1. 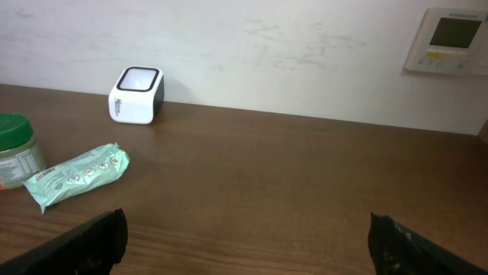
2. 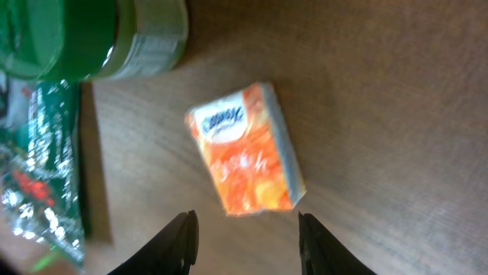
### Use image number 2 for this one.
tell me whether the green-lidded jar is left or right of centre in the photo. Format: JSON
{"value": "left"}

